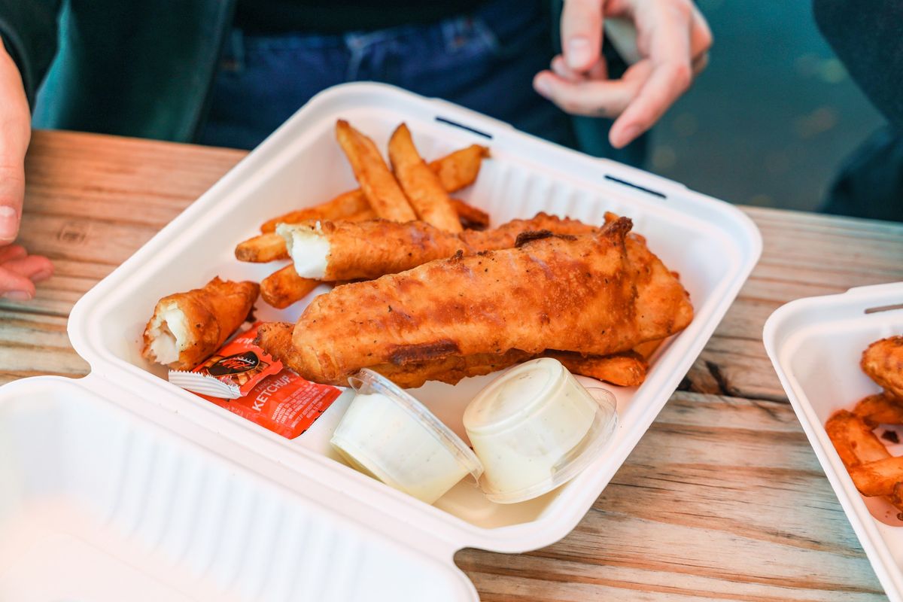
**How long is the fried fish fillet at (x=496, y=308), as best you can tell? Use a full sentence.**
Based on the photo, the length of the fried fish fillet at (x=496, y=308) is estimated at 0.170 metres.

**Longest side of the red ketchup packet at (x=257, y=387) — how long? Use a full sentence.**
Judging from the image, the red ketchup packet at (x=257, y=387) is about 0.072 metres long.

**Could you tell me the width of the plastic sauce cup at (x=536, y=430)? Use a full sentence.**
The span of the plastic sauce cup at (x=536, y=430) from edge to edge is 0.064 metres.

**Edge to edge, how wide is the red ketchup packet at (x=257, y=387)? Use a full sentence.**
Measured across, the red ketchup packet at (x=257, y=387) comes to 0.044 metres.

